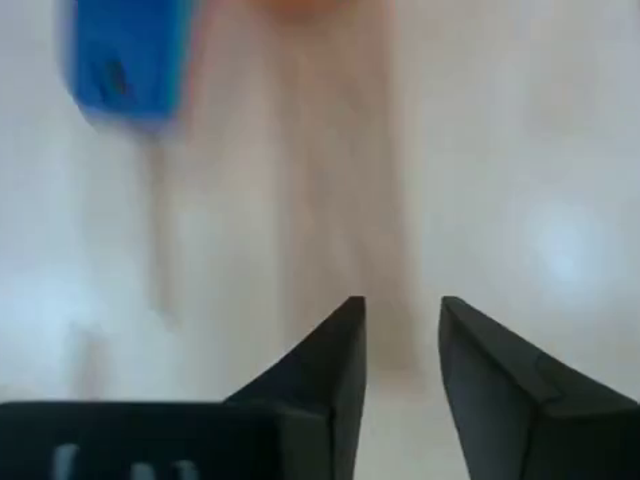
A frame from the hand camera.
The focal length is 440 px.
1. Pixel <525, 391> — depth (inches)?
about 2.3 in
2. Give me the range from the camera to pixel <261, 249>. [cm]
about 16.2 cm
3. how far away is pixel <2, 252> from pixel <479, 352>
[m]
about 0.204 m
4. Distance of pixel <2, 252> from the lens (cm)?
about 19.7 cm
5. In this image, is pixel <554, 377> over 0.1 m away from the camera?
no
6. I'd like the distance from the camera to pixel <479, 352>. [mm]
about 74 mm
